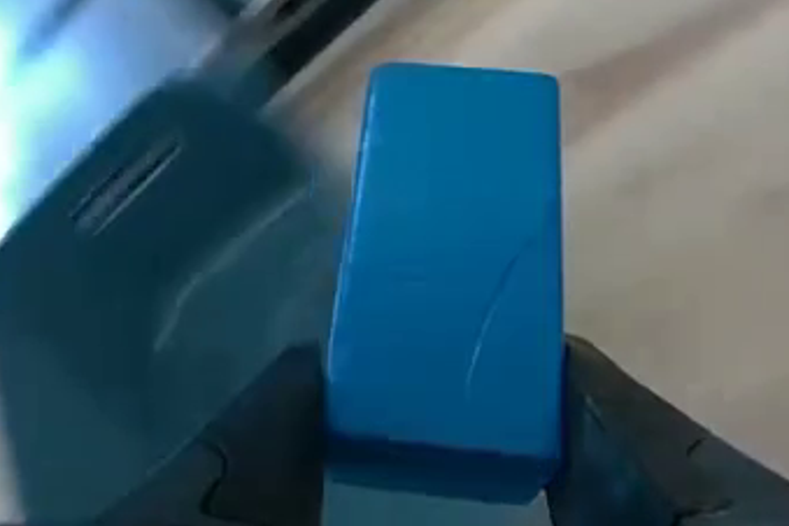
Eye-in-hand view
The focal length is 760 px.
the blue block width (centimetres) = 3
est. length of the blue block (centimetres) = 6
